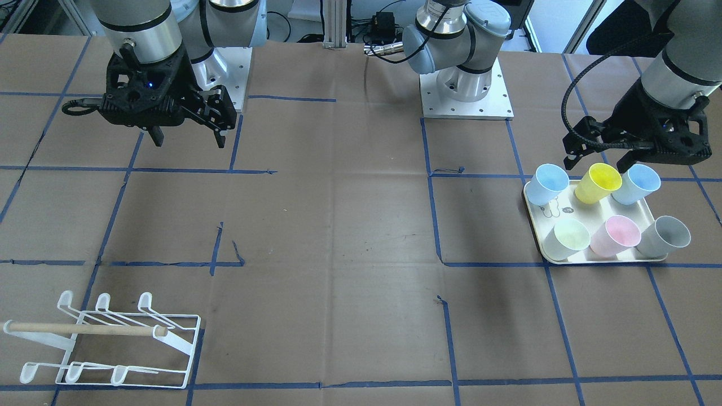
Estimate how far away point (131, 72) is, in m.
0.434
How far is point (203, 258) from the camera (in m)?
0.845
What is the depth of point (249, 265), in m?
0.844
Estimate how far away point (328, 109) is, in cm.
108.0
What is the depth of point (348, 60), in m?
1.158
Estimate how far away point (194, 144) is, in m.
0.994
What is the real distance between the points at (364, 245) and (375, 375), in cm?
27.0
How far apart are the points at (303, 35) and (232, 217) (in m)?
1.668
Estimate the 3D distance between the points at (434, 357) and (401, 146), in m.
0.524
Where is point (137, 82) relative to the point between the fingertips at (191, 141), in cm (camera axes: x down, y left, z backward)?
-3.7, -1.4, 16.9
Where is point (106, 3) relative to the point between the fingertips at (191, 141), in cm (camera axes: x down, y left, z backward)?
-9.7, -1.4, 22.1
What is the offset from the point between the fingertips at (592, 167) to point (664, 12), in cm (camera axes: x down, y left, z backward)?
-15.8, 3.3, 19.8
